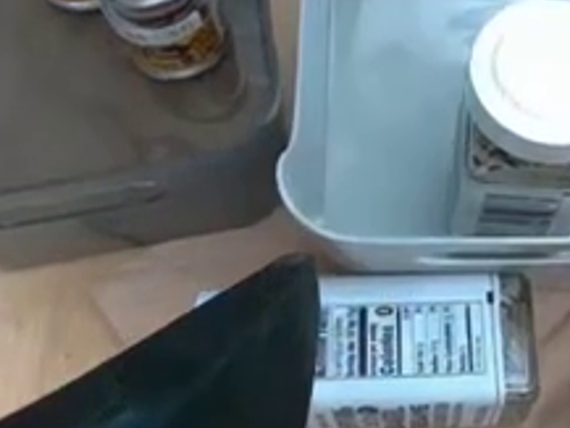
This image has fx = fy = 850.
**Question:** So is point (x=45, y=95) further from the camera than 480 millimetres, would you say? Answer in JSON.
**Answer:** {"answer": false}

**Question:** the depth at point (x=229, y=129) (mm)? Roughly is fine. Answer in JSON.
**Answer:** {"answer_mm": 346}

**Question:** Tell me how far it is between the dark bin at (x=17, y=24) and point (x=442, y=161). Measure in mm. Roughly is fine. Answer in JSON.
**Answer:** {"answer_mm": 185}

